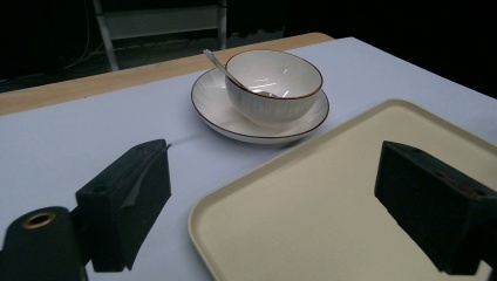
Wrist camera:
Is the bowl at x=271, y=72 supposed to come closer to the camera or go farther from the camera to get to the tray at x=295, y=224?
closer
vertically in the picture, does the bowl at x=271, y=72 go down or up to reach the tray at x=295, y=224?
down
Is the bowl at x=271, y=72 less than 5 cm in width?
no
